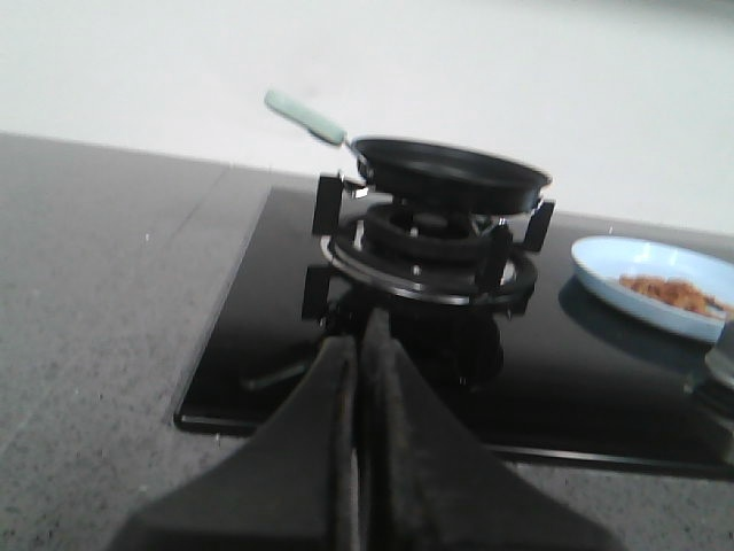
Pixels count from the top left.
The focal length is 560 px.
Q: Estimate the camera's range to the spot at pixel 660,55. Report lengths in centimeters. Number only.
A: 70.7
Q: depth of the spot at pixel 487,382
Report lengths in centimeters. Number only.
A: 31.5
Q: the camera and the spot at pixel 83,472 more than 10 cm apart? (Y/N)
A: Y
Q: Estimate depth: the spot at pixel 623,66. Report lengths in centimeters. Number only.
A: 70.9
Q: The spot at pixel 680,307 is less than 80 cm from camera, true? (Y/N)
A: Y
